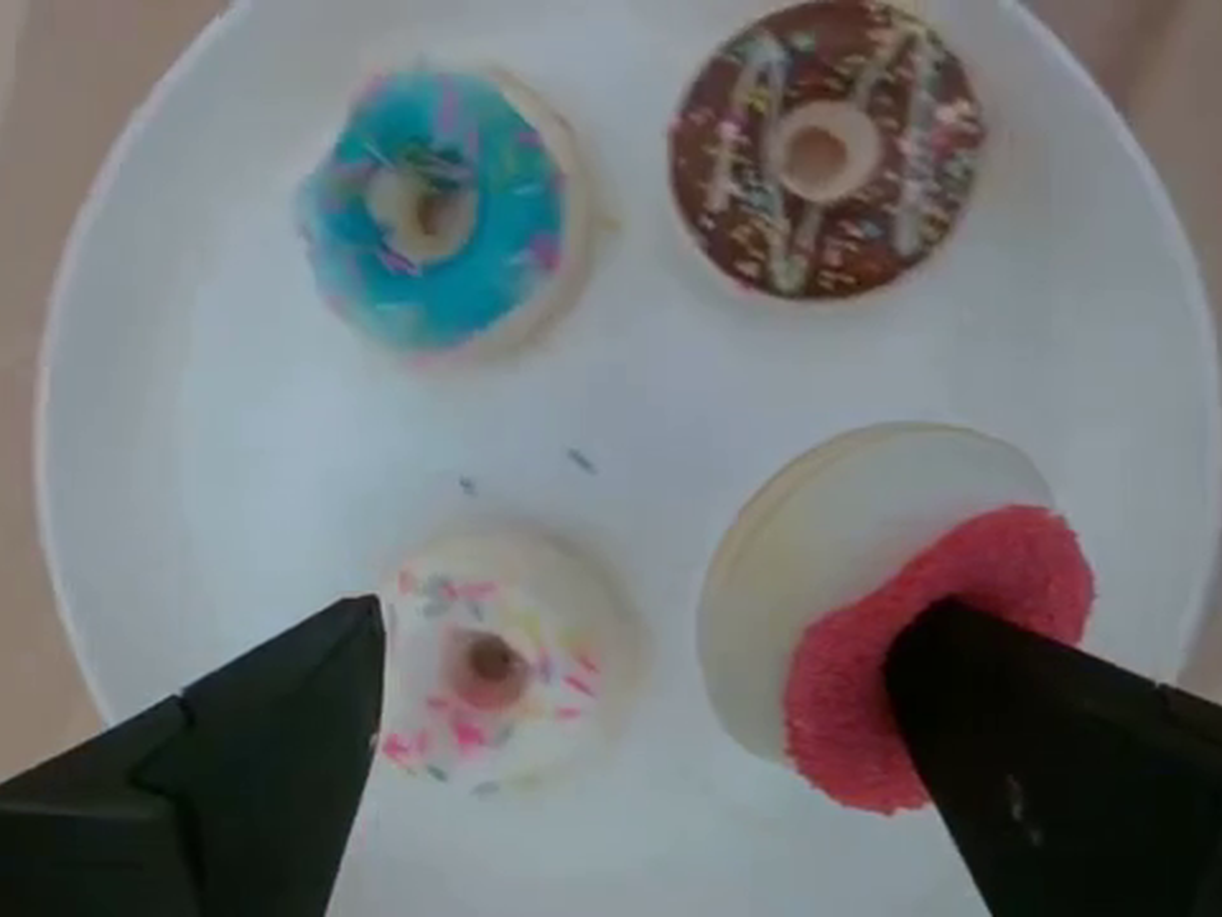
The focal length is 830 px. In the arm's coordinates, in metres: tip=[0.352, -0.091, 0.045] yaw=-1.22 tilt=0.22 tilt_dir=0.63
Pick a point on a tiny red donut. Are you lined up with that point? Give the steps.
Tiny red donut: at (843, 689)
Going straight down, the gripper lands at: (621, 528)
Error right in the picture: about 0.026 m
Error up in the picture: about -0.007 m
Picture right, in the arm's axes = (cos(yaw), sin(yaw)) = (cos(-1.22), sin(-1.22)) = (0.344, -0.939)
Picture up, in the arm's axes = (-sin(yaw), cos(yaw)) = (0.939, 0.344)
Move = error right * picture right + error up * picture up = 0.026 * (0.344, -0.939) + (-0.007) * (0.939, 0.344) = (0.002, -0.027) m
Target = tip + move = (0.352, -0.091) + (0.002, -0.027) = (0.354, -0.118) m
Distance to move = sqrt(0.002^2 + (-0.027)^2) = 0.027 m
Lined up (within 0.02 m)? 0.027 >= 0.02, so no
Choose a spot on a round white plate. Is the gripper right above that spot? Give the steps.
Round white plate: at (164, 383)
Going straight down, the gripper lands at: (621, 528)
Error right in the picture: about -0.086 m
Error up in the picture: about 0.028 m
Picture right, in the arm's axes = (cos(yaw), sin(yaw)) = (cos(-1.22), sin(-1.22)) = (0.344, -0.939)
Picture up, in the arm's axes = (-sin(yaw), cos(yaw)) = (0.939, 0.344)
Move = error right * picture right + error up * picture up = -0.086 * (0.344, -0.939) + 0.028 * (0.939, 0.344) = (-0.003, 0.090) m
Target = tip + move = (0.352, -0.091) + (-0.003, 0.090) = (0.349, -0.001) m
Distance to move = sqrt((-0.003)^2 + 0.090^2) = 0.090 m
Lined up (within 0.02 m)? 0.090 >= 0.02, so no
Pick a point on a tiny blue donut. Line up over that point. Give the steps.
Tiny blue donut: at (431, 217)
Going straight down, the gripper lands at: (621, 528)
Error right in the picture: about -0.033 m
Error up in the picture: about 0.057 m
Picture right, in the arm's axes = (cos(yaw), sin(yaw)) = (cos(-1.22), sin(-1.22)) = (0.344, -0.939)
Picture up, in the arm's axes = (-sin(yaw), cos(yaw)) = (0.939, 0.344)
Move = error right * picture right + error up * picture up = -0.033 * (0.344, -0.939) + 0.057 * (0.939, 0.344) = (0.042, 0.051) m
Target = tip + move = (0.352, -0.091) + (0.042, 0.051) = (0.394, -0.040) m
Distance to move = sqrt(0.042^2 + 0.051^2) = 0.066 m
Already lined up (within 0.02 m)? 0.066 >= 0.02, so no
